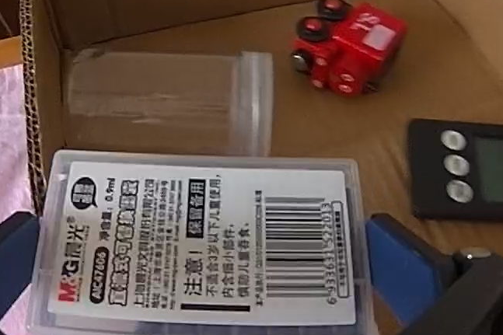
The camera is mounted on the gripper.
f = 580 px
<question>Does moving the red toy truck to the image centre require increasing its x-coordinate?</question>
<answer>No.</answer>
<question>Suppose a robot must pull the red toy truck, not push it, so it ends up further off-centre in the image. Which side of the red toy truck should the gripper hold, left or right?</question>
<answer>Right.</answer>
